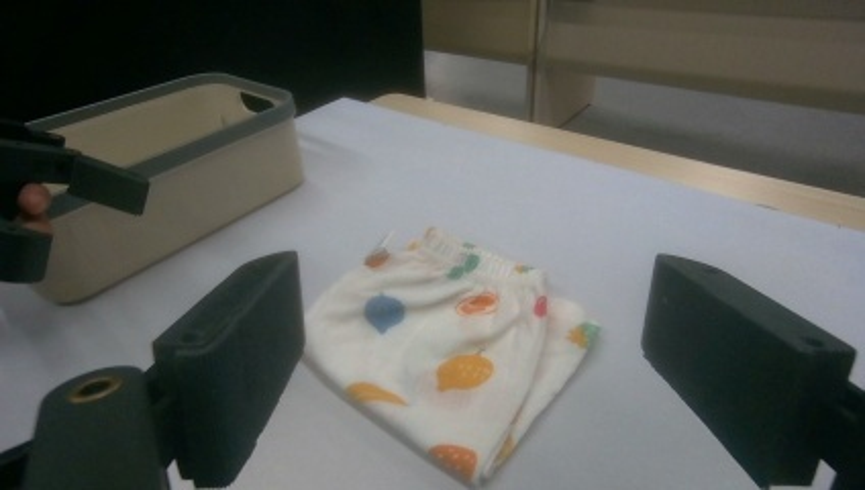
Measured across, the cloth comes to 15cm.
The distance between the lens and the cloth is 28cm.
